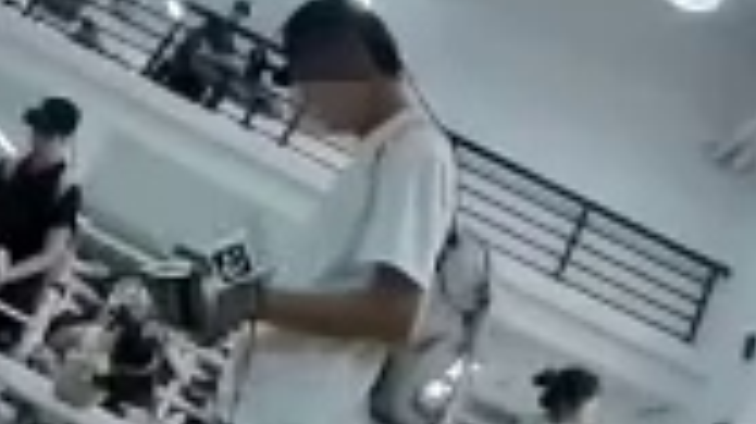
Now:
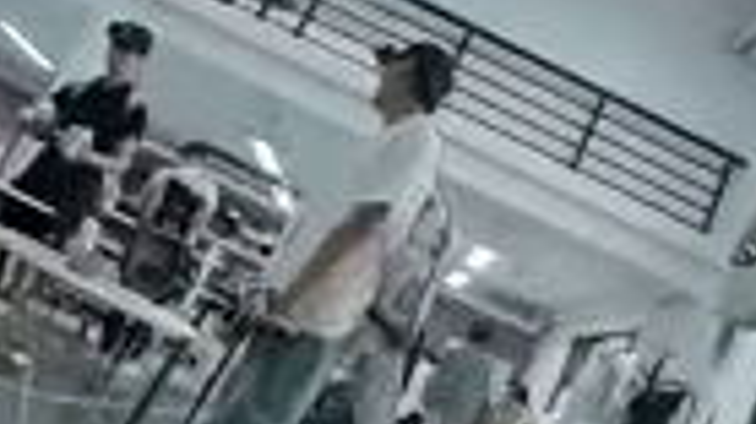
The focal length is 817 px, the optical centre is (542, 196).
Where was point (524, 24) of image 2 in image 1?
[509, 135]
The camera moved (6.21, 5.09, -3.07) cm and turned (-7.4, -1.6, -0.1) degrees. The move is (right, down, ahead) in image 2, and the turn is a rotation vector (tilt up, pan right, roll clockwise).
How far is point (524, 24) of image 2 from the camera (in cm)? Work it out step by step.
Match in image 1: (509, 135)
Lens distortion: small
Corrected for the turn = (509, 135) rotated by (7.4, 1.6, 0.1) degrees = (532, 27)
Shift in x = 532 - 524 = 8 px, too small to triangulate
Depth ~ 689.8 cm
